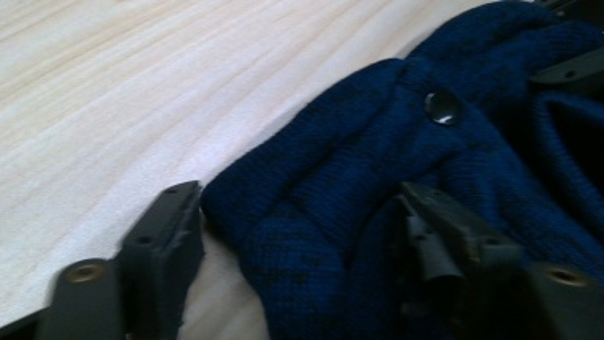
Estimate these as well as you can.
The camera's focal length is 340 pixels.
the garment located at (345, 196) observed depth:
0.09 meters
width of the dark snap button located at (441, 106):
0.01 meters
